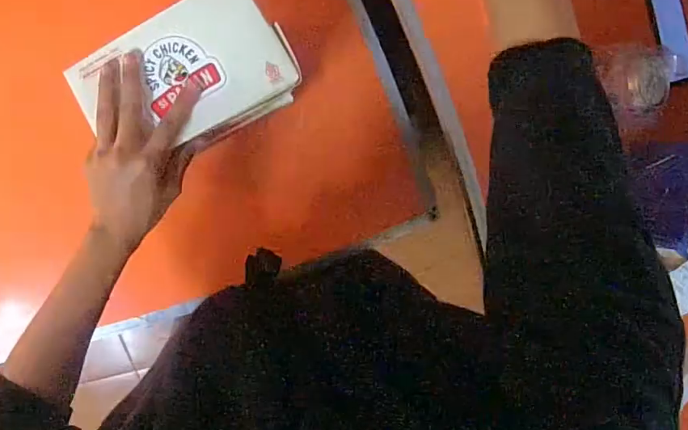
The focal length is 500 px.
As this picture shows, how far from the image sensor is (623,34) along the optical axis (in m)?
0.474

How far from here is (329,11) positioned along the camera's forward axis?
57.4cm

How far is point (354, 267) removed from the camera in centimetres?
48.1

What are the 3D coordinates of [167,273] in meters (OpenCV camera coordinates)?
(-0.211, 0.075, 0.578)

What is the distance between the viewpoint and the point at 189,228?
22.93 inches

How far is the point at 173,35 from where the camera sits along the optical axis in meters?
0.378

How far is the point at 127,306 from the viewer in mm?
567

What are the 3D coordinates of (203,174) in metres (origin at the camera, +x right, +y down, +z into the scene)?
(-0.168, -0.047, 0.578)

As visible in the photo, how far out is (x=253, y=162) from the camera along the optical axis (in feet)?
1.936

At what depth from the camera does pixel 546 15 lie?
0.336 metres

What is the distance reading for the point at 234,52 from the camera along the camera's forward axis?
1.276 ft
